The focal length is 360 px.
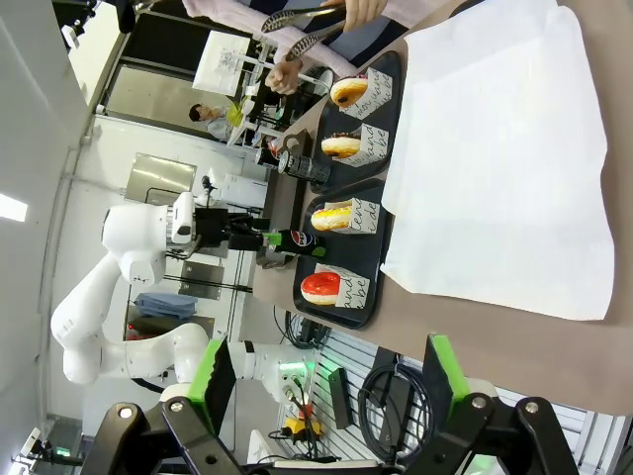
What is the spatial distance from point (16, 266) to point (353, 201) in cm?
340.1

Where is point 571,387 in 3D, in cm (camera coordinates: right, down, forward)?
(23.7, 13.3, 25.6)

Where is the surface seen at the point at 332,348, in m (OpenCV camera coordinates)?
(0.043, 0.286, 0.957)

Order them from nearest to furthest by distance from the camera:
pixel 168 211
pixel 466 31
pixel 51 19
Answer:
pixel 466 31, pixel 168 211, pixel 51 19

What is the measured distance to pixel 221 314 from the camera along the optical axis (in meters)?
4.194

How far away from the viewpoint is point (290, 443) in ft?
3.485

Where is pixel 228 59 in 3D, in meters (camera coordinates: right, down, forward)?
(-0.727, -1.523, 2.626)

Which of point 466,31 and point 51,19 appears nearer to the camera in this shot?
point 466,31

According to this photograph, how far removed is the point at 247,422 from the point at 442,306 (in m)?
3.627

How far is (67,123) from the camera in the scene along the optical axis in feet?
9.550

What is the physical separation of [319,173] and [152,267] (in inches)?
15.84

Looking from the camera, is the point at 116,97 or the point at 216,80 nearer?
the point at 216,80

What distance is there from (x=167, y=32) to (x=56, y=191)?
246.7cm

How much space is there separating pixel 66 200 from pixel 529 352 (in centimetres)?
453.0

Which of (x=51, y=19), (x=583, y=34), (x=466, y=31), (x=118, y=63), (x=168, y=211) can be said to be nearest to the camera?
(x=583, y=34)

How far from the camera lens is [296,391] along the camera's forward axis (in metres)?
1.005

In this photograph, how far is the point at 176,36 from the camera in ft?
12.722

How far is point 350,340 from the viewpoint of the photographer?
89.0 cm

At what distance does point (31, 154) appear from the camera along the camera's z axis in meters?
2.344

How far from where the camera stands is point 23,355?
8.784ft

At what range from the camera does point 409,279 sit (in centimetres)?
45.2

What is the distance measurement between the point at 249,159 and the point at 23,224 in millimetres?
2754
